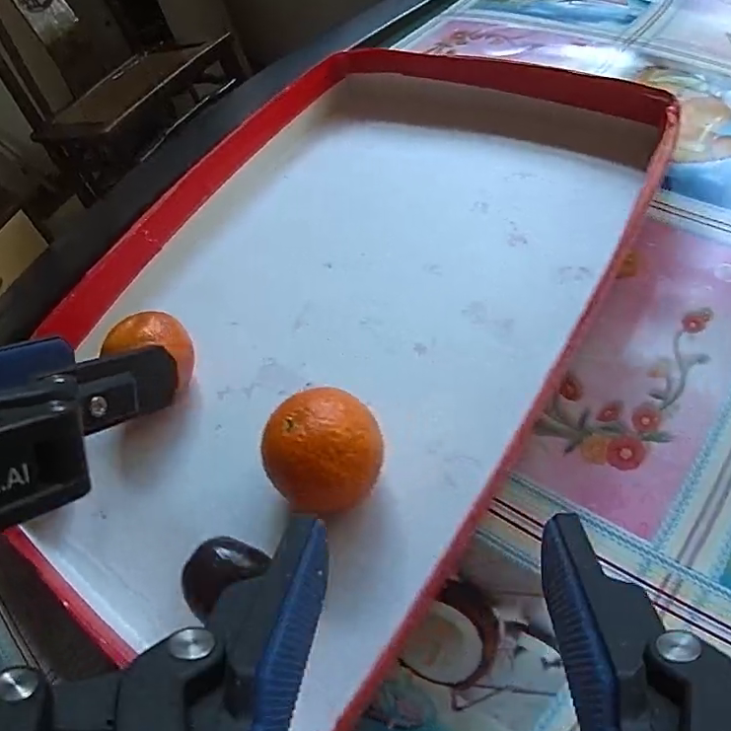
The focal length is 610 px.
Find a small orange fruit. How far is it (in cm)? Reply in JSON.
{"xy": [320, 435], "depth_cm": 16.3}
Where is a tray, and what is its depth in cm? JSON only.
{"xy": [413, 230], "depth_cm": 25.1}
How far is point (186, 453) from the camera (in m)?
0.206
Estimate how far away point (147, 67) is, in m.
1.248
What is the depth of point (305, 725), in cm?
14.7
